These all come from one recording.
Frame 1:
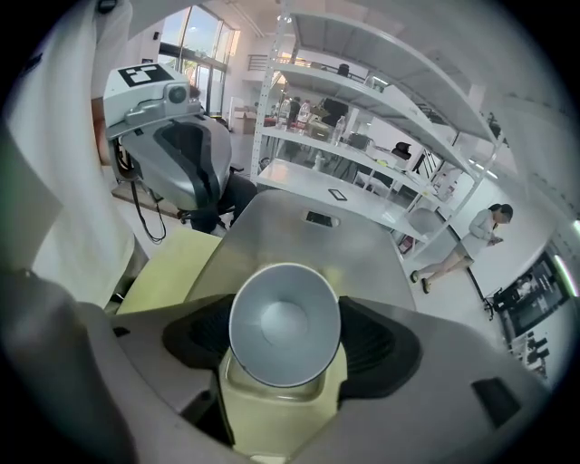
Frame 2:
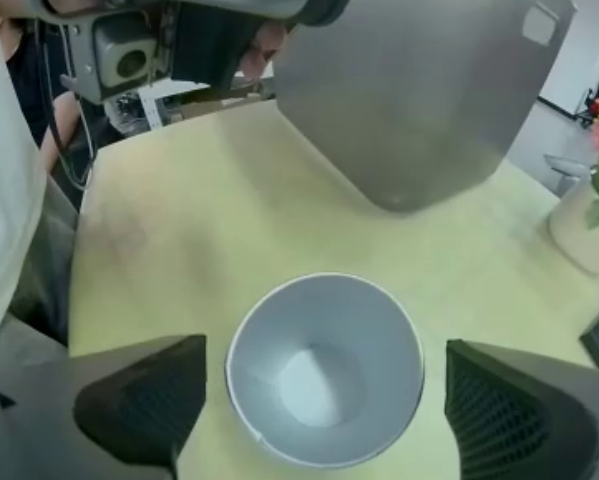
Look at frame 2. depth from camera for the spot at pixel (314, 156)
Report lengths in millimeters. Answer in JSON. {"result_mm": 328}
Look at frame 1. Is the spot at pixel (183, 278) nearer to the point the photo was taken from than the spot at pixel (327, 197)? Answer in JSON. {"result": true}
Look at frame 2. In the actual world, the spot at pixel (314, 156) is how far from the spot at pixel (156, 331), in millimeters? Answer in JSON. {"result_mm": 274}
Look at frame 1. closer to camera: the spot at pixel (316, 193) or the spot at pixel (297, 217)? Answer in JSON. {"result": "spot at pixel (297, 217)"}
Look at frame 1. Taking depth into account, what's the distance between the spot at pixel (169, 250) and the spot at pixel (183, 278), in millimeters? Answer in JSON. {"result_mm": 122}
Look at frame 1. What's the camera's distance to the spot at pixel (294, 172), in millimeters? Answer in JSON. {"result_mm": 1249}
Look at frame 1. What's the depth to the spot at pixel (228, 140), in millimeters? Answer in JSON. {"result_mm": 113}
